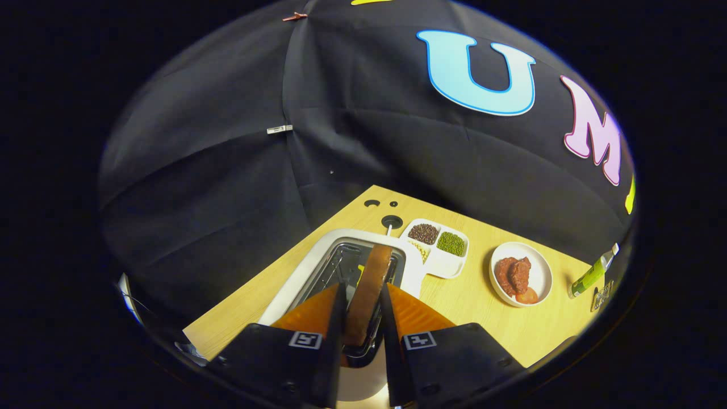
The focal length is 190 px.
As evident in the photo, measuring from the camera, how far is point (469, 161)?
44.3cm

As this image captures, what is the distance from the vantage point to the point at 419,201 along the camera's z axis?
1.797ft

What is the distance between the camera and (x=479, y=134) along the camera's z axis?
383 mm

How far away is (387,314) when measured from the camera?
96 mm

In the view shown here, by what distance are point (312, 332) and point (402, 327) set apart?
0.05 metres

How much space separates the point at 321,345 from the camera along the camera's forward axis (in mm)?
59

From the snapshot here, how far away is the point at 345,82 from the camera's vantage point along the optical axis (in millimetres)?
466

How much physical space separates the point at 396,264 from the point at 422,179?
44.9 cm

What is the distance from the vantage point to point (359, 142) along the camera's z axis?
605mm

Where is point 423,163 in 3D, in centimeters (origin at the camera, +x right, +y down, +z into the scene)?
(16.4, -16.6, 52.8)

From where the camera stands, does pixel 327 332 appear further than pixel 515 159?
No

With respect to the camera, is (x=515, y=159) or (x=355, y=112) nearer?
(x=515, y=159)

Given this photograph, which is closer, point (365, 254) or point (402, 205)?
point (365, 254)

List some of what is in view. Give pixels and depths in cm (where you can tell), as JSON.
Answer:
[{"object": "white round plate", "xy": [542, 281]}, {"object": "white toaster", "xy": [295, 279], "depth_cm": 15.1}, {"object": "white divided tray", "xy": [448, 266], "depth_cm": 33.2}, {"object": "green bottle", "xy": [591, 276]}]

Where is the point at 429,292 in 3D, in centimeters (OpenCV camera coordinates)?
(11.1, 16.8, 29.9)

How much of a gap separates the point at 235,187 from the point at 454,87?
0.75 m

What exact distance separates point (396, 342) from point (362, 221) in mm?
402

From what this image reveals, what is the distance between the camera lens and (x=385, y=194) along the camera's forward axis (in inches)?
22.79
